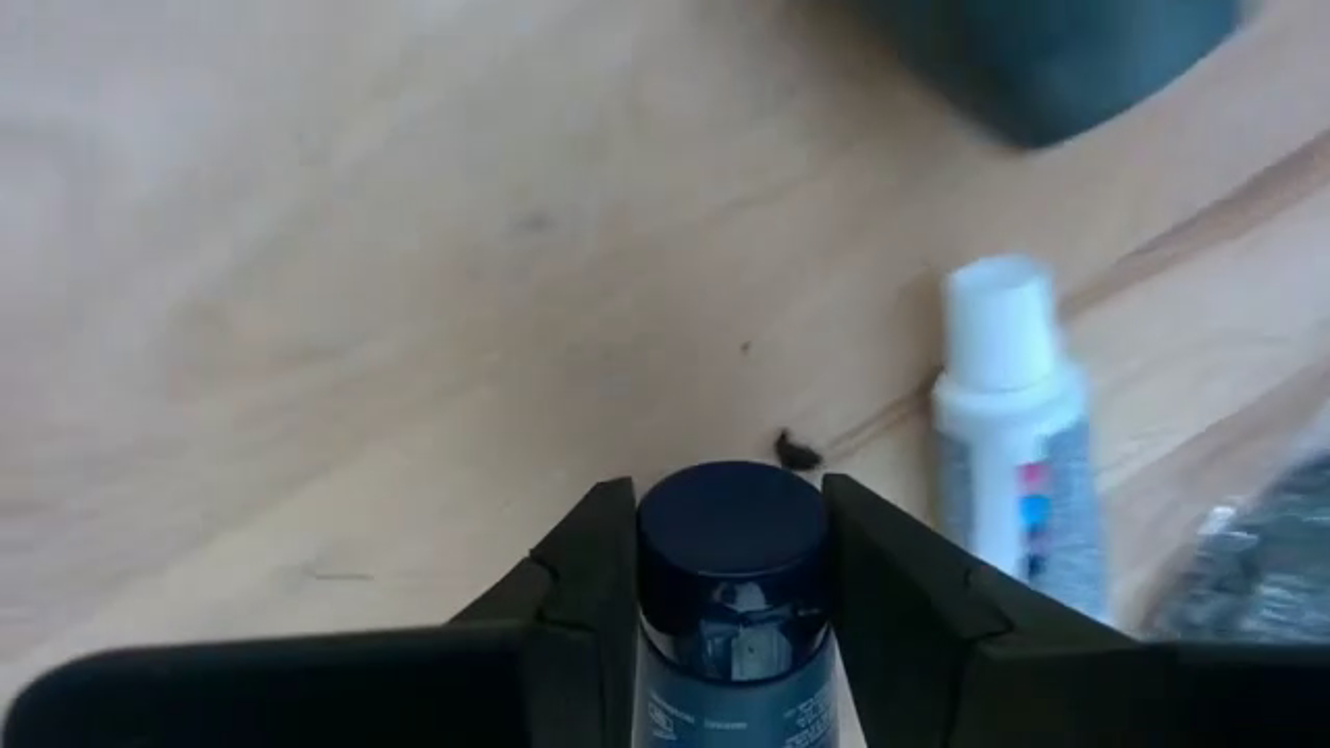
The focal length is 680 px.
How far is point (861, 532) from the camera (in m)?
0.08
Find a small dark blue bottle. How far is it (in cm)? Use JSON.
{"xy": [736, 657], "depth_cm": 8.3}
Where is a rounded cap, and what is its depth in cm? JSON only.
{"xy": [1004, 339], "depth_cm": 10.8}
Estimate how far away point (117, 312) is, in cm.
10.1
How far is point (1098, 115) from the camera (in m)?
0.08
